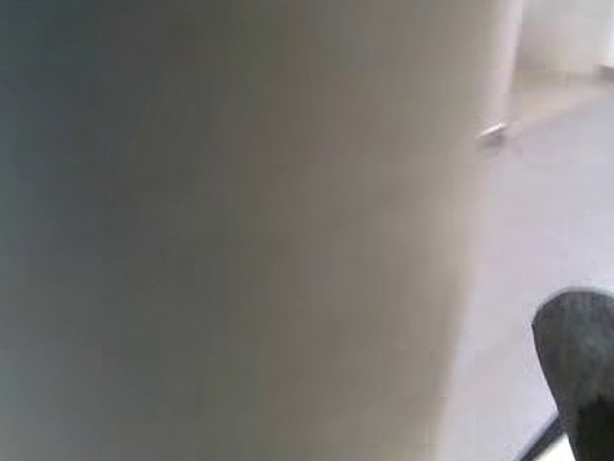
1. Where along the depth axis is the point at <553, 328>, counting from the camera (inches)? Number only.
3.1
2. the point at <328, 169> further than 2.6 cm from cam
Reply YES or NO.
YES
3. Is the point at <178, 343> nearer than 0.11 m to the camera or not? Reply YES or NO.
YES
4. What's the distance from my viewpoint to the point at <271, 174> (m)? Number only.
0.054
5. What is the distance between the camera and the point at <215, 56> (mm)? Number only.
45
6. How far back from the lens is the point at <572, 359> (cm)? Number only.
7.3
